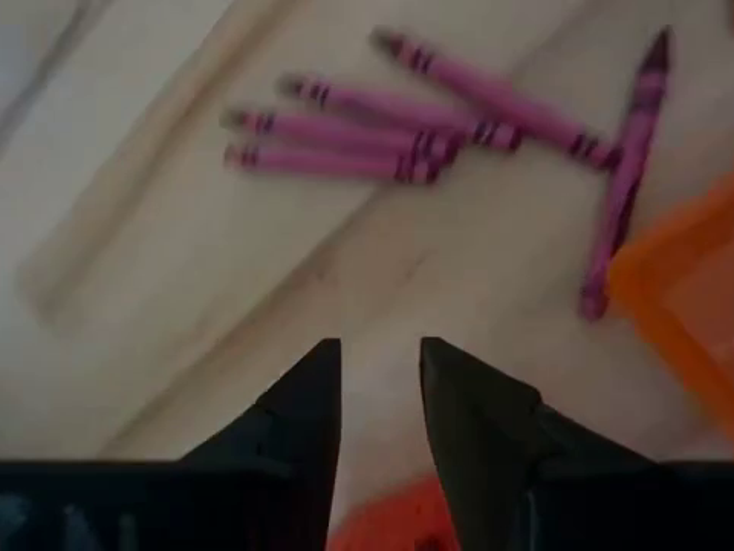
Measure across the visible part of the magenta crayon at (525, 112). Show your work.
True span: about 9.4 cm
Endpoints: (377, 31), (617, 163)
Apparent span = sqrt((617 - 377)^2 + (163 - 31)^2) = 274 px
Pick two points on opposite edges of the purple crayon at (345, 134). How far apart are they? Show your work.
True span: about 9.2 cm
Endpoints: (226, 118), (458, 150)
Apparent span = sqrt((458 - 226)^2 + (150 - 118)^2) = 234 px
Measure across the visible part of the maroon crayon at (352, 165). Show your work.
True span: about 8.5 cm
Endpoints: (225, 157), (440, 171)
Apparent span = sqrt((440 - 225)^2 + (171 - 157)^2) = 215 px
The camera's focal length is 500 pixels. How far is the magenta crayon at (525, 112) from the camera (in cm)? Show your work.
Depth = focal length * true span / apparent span = 500 * 9.4 / 274 = 17.2 cm
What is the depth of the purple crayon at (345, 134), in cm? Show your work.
Depth = focal length * true span / apparent span = 500 * 9.2 / 234 = 19.7 cm
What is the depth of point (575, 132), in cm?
16.3
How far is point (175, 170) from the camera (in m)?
0.208
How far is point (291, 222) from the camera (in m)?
0.198
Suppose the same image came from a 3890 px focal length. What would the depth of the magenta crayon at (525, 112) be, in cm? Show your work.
Depth = focal length * true span / apparent span = 3890 * 9.4 / 274 = 133.5 cm
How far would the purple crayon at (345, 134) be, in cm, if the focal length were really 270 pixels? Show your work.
Depth = focal length * true span / apparent span = 270 * 9.2 / 234 = 10.6 cm
